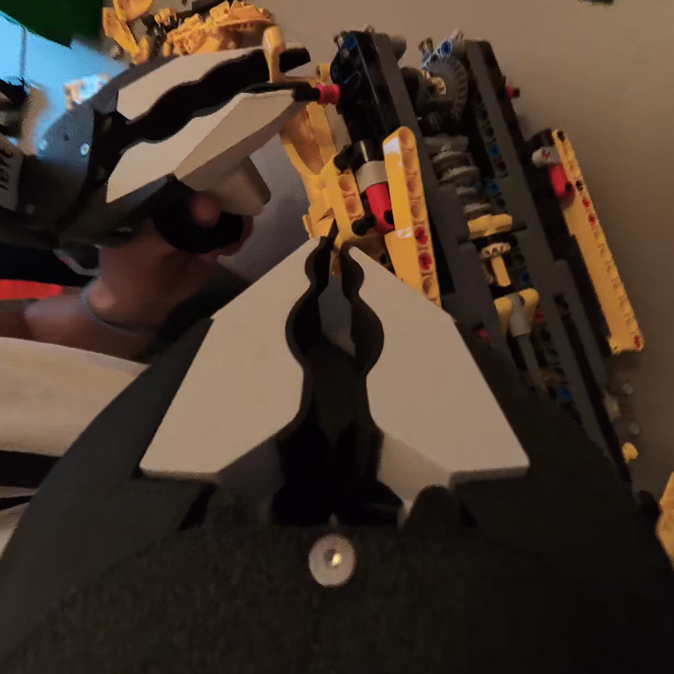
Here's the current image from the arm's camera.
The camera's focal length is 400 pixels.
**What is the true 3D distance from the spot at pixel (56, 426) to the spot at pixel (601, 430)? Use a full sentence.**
The spot at pixel (56, 426) and the spot at pixel (601, 430) are 28.2 centimeters apart.

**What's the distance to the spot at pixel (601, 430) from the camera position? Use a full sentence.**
From where the picture was taken, the spot at pixel (601, 430) is about 15.1 centimeters away.

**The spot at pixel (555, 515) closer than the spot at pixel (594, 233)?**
Yes.

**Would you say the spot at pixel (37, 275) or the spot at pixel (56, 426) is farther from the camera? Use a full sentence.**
When the spot at pixel (37, 275) and the spot at pixel (56, 426) are compared by camera distance, the farther is the spot at pixel (37, 275).

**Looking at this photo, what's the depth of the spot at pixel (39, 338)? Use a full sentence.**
From the viewpoint of this photo, the spot at pixel (39, 338) is 33.5 centimeters away.

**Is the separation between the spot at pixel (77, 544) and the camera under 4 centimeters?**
No.

